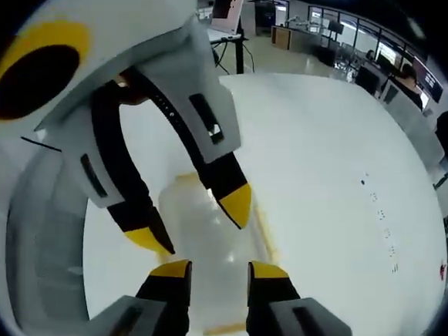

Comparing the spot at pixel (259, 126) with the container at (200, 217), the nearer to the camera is the container at (200, 217).
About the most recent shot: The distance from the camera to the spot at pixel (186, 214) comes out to 9.4 in.
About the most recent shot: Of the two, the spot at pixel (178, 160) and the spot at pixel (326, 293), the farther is the spot at pixel (178, 160).
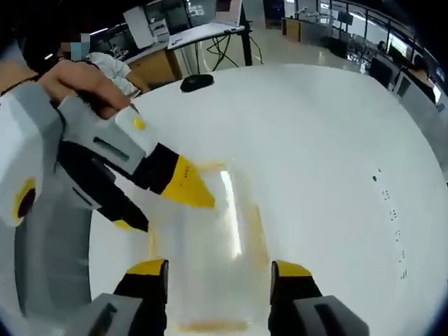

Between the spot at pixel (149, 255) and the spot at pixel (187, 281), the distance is 2.9 in.
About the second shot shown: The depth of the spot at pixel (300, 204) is 8.6 in.
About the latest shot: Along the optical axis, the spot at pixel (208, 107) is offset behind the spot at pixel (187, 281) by 7.7 in.
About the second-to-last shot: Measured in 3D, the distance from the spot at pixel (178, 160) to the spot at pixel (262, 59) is 136.6 in.
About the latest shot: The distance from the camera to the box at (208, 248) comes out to 7.9 in.
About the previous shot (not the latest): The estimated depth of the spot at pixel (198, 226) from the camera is 8.9 in.
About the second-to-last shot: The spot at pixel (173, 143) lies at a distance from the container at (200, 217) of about 6.9 in.
